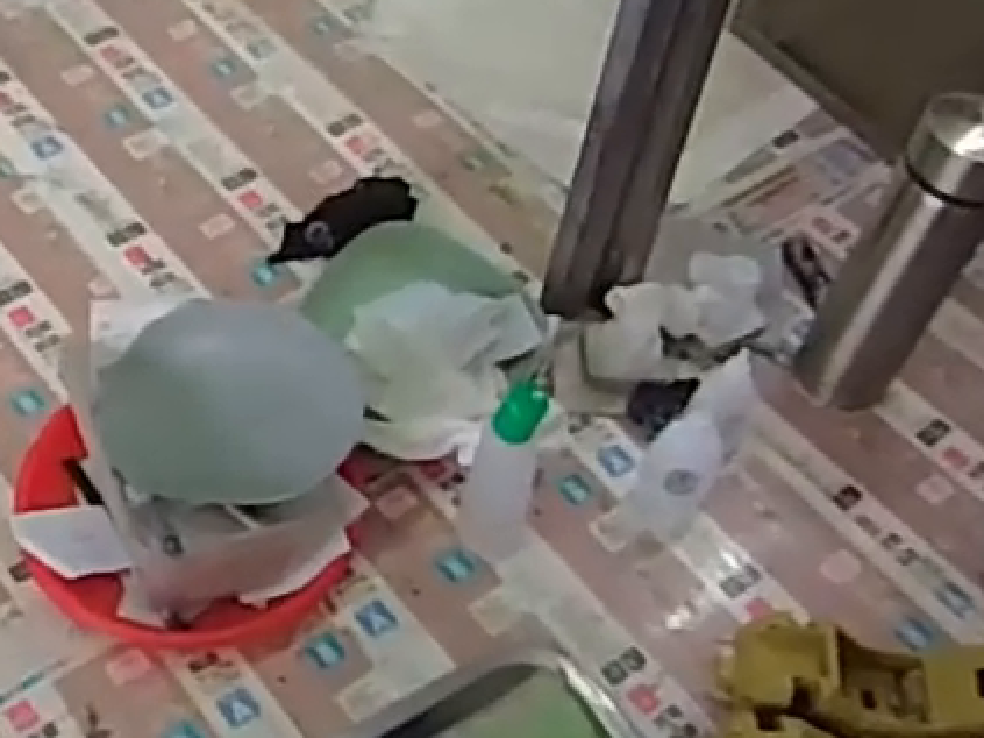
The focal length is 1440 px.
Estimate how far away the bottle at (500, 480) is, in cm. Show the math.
Opposite edges: (527, 374), (488, 560)
Real span ≈ 10.8 cm
Span in pixels = √((527 − 488)² + (560 − 374)²) = 190 px
Depth = focal length × real span / span in pixels = 1440 × 10.8 / 190 = 81.9 cm
